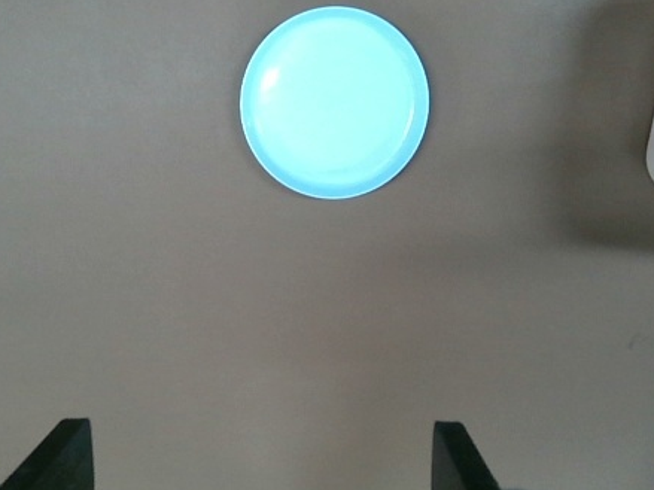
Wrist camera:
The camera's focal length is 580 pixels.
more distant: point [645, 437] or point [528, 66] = Point [645, 437]
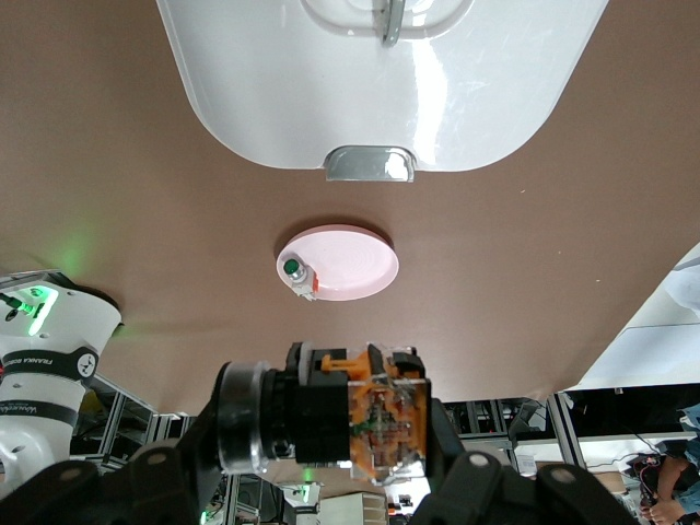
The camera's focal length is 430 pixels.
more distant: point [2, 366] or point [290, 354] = Point [2, 366]
